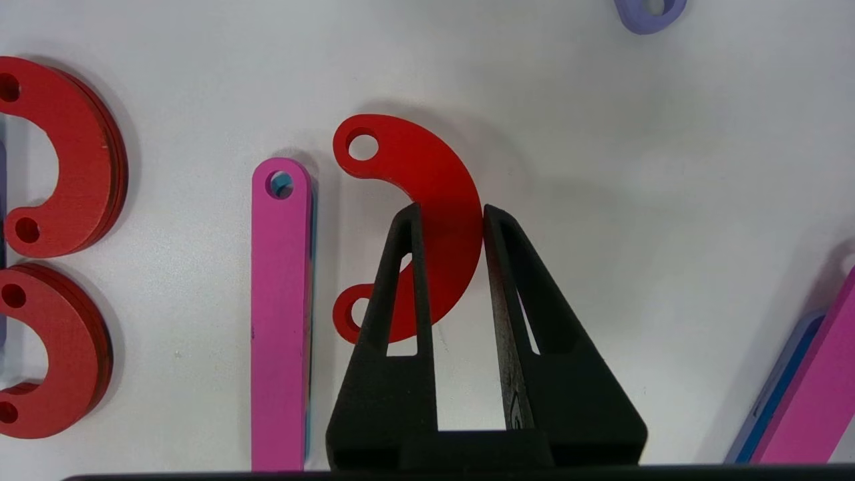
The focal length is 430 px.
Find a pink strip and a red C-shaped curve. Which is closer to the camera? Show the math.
Pink strip: at (281, 321), depth ≈ 15.5 cm
Red C-shaped curve: at (428, 174), depth ≈ 13.5 cm
Compare the depths: 13.5 < 15.5
Closer to the camera: red C-shaped curve
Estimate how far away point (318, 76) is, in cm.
15.1
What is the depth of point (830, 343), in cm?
13.9
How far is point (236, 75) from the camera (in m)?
0.153
